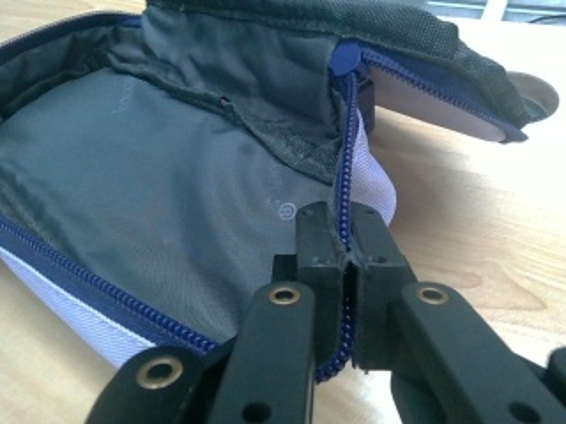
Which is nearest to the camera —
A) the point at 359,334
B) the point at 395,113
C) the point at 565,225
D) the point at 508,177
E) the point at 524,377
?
the point at 524,377

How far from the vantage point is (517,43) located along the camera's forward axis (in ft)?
0.85

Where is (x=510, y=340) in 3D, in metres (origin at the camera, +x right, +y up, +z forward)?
(0.091, -0.051, 0.148)

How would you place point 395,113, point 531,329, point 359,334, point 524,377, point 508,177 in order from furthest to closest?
point 395,113 > point 508,177 > point 531,329 > point 359,334 > point 524,377

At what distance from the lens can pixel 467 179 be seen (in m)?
0.20

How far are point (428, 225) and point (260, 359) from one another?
0.491 ft

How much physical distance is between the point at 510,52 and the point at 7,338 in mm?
339

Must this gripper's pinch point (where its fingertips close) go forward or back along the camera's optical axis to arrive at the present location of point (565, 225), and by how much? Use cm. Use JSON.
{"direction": "forward", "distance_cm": 6.1}

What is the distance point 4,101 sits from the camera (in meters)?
0.21

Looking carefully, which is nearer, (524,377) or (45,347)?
(524,377)

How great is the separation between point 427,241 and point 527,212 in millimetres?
52

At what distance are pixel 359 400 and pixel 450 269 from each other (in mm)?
70

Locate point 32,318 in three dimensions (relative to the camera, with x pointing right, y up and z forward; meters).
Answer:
(-0.122, -0.052, 0.193)

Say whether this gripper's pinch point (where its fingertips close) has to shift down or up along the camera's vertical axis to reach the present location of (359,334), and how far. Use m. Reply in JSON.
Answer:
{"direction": "down", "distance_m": 0.019}

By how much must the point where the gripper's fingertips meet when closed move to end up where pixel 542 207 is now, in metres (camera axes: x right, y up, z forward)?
(0.112, 0.009, 0.068)

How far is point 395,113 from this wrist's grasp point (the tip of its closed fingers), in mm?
151

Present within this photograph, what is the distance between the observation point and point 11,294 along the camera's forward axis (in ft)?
0.67

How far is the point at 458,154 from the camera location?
0.683 feet

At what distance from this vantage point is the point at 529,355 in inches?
5.65

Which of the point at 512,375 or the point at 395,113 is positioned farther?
the point at 395,113

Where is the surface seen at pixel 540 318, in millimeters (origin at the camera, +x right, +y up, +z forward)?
(105, -44, 151)

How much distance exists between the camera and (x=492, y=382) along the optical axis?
5.0 centimetres

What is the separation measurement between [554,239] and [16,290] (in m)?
0.27

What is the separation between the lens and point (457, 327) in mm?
61

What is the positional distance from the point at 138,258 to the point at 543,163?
212 millimetres

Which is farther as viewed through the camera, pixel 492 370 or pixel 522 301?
pixel 522 301

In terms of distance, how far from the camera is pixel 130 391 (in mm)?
52
